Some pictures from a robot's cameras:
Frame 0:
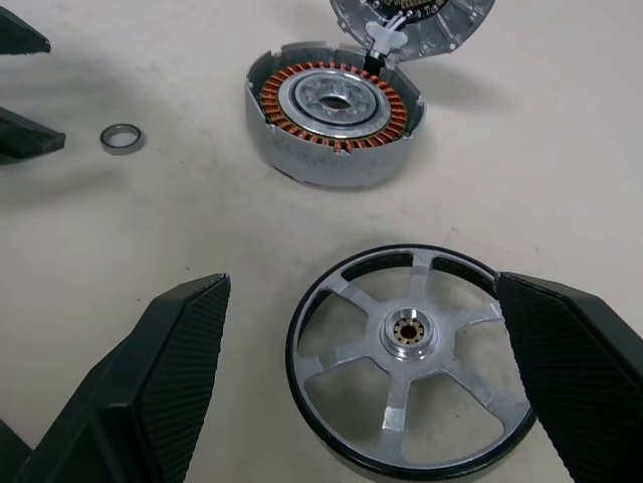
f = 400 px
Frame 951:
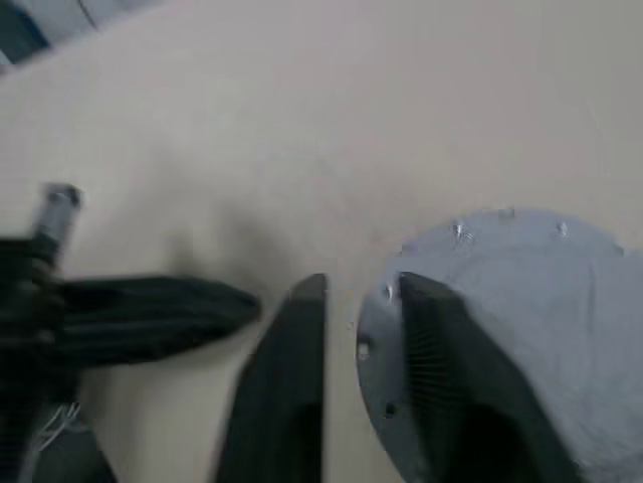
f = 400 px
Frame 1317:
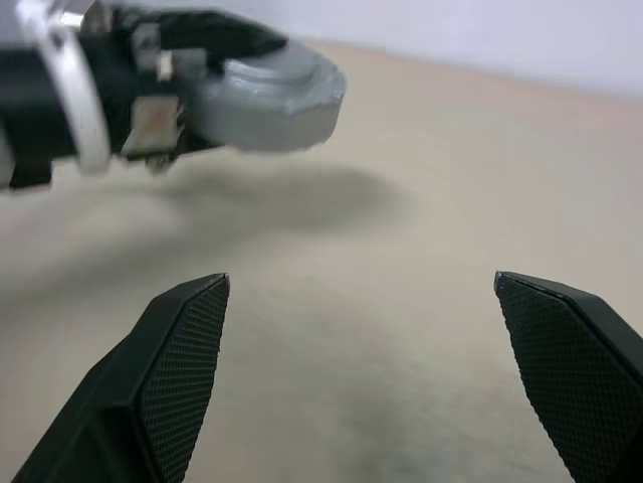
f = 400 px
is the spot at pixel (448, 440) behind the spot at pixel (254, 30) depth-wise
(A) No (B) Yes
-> A
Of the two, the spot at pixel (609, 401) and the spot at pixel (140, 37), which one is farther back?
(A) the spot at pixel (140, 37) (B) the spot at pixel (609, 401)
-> A
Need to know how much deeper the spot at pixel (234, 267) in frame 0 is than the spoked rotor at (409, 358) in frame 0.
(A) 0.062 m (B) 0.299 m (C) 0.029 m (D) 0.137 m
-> C
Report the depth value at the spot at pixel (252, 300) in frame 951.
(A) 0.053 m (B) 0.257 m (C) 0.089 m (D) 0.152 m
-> D
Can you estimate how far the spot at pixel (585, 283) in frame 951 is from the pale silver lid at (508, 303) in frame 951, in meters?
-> 0.017 m
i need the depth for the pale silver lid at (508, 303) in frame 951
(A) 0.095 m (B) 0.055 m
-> A
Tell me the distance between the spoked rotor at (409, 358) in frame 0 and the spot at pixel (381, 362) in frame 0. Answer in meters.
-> 0.010 m
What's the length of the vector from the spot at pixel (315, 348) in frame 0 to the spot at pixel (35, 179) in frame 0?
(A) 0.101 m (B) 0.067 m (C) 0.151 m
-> C
